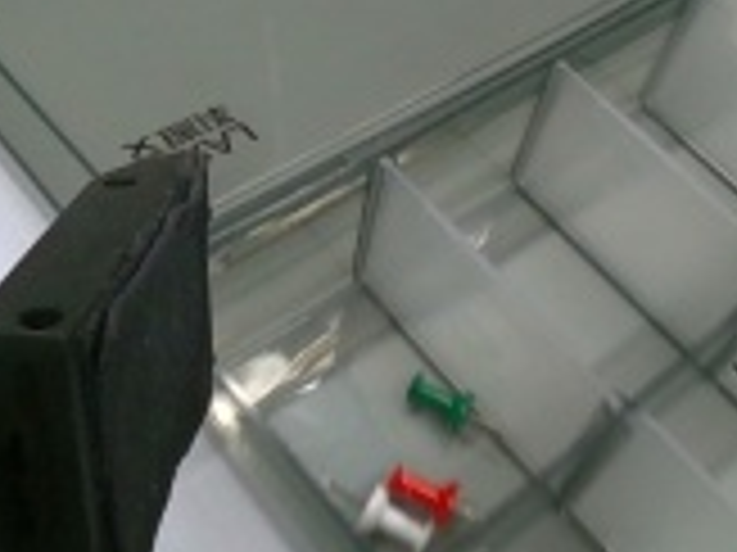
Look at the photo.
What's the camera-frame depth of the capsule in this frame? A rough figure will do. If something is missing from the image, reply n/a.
n/a
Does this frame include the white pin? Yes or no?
Yes.
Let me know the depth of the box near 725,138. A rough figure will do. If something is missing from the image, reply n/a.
24 cm.
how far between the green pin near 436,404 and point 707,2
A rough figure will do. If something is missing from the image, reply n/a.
11 cm.
